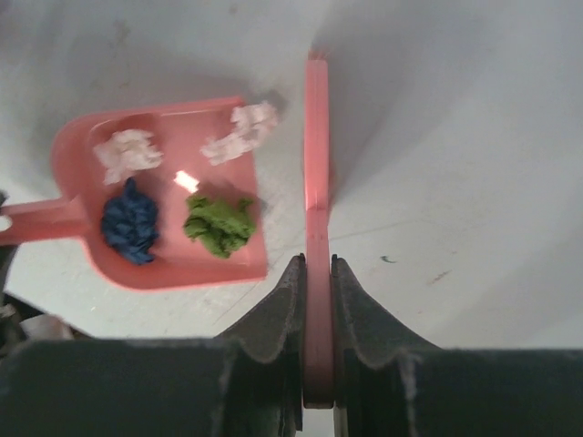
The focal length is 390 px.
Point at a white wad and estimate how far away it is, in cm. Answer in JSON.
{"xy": [126, 153], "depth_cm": 26.8}
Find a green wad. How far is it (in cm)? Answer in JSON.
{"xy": [219, 223], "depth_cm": 28.6}
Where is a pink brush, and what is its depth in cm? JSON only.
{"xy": [317, 137], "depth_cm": 15.9}
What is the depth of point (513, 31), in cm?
23.1
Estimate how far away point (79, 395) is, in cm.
3.0
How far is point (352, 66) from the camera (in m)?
0.24
